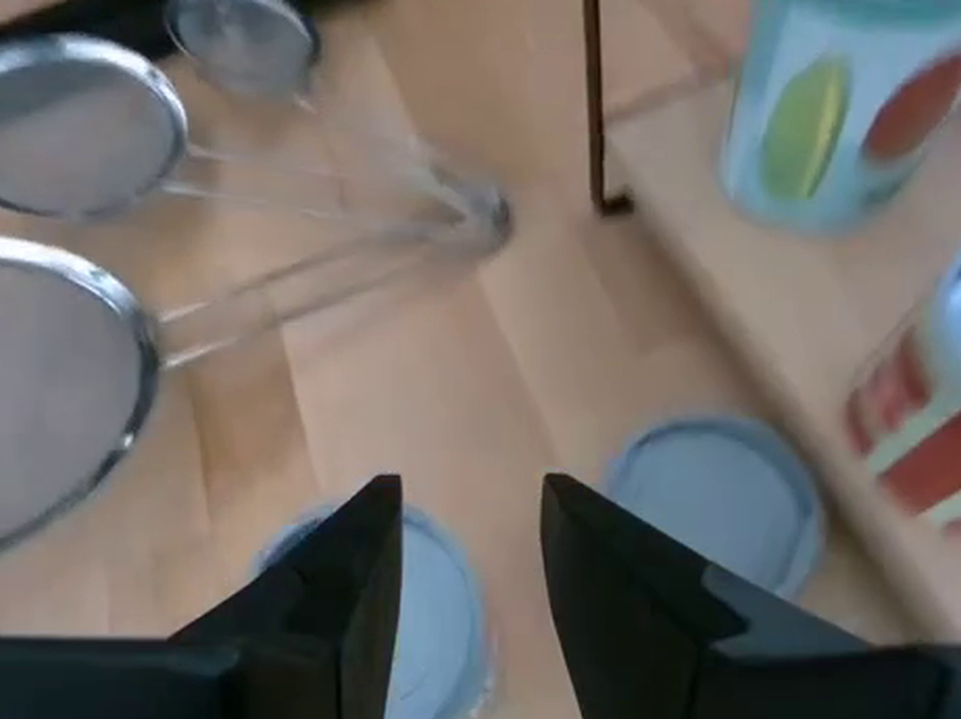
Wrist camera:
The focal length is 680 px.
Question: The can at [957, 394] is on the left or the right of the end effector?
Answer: Right

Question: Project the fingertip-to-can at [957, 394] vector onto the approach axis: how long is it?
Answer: Approximately 4.8 cm

